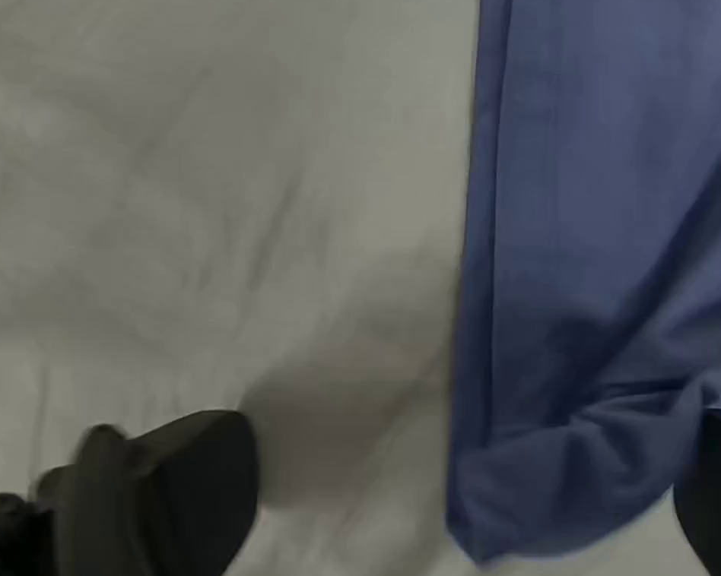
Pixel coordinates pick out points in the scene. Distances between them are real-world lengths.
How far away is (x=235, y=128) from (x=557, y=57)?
10.2 centimetres

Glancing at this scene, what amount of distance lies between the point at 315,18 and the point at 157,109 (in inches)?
2.27

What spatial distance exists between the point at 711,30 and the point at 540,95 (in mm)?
92

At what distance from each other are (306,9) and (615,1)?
4.38 inches

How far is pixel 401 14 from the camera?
11.8 cm

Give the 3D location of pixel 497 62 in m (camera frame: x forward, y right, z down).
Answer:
(0.115, 0.040, -0.069)

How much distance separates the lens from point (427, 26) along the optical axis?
117 mm

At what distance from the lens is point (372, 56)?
11.7cm

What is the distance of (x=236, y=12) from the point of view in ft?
0.402

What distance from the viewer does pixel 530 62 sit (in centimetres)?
11.3

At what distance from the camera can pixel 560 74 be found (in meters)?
0.111

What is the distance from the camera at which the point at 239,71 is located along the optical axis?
0.120 metres

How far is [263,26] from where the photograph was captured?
0.397 feet

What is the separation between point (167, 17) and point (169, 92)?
33 millimetres

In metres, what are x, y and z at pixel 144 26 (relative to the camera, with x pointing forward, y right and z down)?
(0.125, -0.083, -0.087)

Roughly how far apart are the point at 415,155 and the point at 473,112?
0.073 feet

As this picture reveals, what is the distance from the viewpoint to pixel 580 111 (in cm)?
10.9

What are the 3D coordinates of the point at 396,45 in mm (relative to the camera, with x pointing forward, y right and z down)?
(117, 8, -73)
